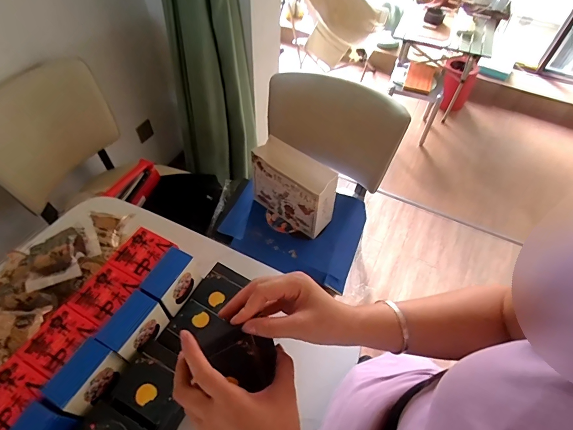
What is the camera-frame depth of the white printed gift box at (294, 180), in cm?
111.2
